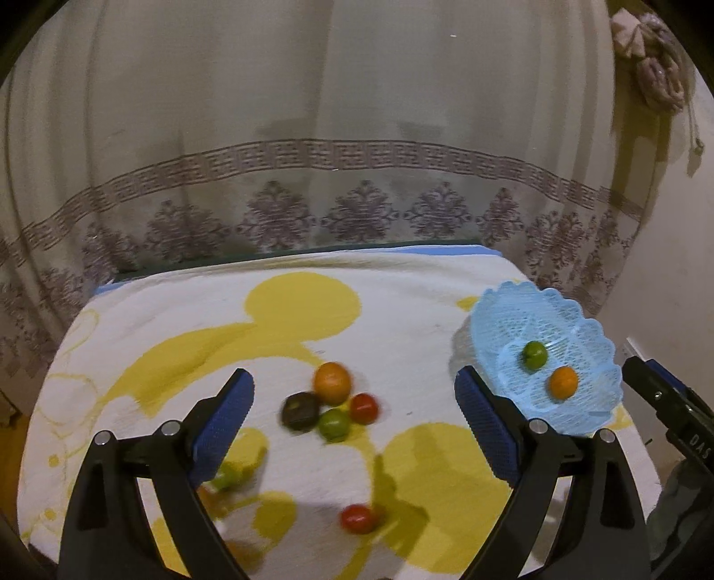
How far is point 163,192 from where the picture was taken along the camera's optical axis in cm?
35.4

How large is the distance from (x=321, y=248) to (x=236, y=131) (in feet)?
0.845

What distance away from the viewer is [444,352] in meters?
0.294

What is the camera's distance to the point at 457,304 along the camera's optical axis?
0.350 m

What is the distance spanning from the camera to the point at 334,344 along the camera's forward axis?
11.97 inches

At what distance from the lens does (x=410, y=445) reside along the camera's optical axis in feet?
0.713

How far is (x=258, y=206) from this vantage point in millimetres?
421

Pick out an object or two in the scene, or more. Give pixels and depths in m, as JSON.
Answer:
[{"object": "dark fruit", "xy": [300, 410], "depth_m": 0.219}, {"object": "orange", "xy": [563, 381], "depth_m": 0.223}, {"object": "light blue lattice basket", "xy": [576, 410], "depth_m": 0.209}, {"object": "table", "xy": [402, 304], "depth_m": 0.358}, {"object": "patterned curtain", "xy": [357, 134], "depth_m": 0.369}, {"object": "green fruit", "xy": [223, 477], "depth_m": 0.163}]

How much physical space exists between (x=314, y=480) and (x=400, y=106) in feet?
1.609

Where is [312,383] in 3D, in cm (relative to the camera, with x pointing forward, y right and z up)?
(24.5, -3.9, -8.3)

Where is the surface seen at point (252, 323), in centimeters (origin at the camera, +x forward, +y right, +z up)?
(31.5, -12.3, -3.5)

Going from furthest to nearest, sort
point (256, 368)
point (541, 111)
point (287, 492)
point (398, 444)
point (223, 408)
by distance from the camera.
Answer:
1. point (541, 111)
2. point (256, 368)
3. point (398, 444)
4. point (287, 492)
5. point (223, 408)

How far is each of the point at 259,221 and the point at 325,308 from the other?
208 millimetres

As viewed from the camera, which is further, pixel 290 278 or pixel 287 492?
pixel 290 278

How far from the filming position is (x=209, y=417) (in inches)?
2.88

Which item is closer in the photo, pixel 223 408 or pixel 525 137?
pixel 223 408

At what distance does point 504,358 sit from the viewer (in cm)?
28.3

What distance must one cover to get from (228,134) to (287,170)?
0.115 meters
